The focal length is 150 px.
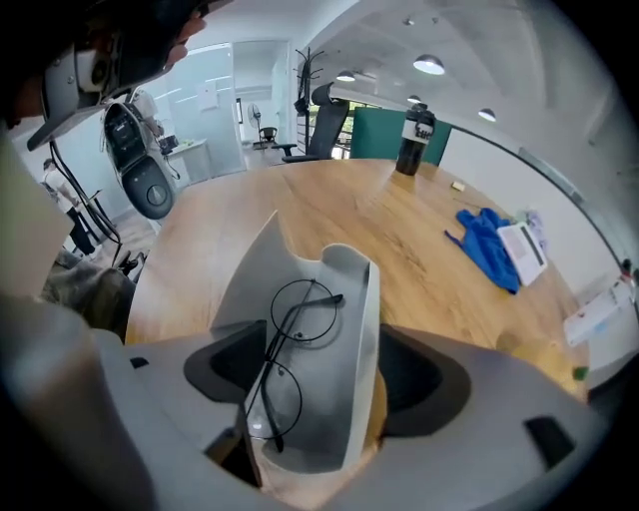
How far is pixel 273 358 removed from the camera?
0.100 meters

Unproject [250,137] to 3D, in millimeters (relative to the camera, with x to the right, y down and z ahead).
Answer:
(-1874, -3036, 3224)

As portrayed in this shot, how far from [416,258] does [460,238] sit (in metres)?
0.129

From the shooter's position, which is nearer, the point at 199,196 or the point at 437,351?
the point at 437,351

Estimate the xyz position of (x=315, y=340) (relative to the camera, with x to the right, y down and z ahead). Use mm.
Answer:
(-5, 72, 112)

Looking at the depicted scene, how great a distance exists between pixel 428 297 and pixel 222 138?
340.1 cm

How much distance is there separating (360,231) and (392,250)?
49 mm

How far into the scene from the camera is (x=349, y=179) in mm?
322

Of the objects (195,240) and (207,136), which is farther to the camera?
(207,136)

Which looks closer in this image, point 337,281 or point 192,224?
point 337,281

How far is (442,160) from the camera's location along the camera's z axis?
1.708ft

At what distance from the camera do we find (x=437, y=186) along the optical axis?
1.181ft

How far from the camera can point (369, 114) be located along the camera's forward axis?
732 mm

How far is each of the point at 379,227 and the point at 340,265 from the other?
102 millimetres

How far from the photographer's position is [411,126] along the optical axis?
288mm

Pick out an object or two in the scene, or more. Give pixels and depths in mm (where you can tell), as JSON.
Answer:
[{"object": "open case", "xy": [344, 300], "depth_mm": 134}, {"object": "glasses", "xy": [276, 350]}]

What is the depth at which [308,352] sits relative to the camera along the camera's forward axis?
0.105 metres

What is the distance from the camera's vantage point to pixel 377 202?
25.7 centimetres
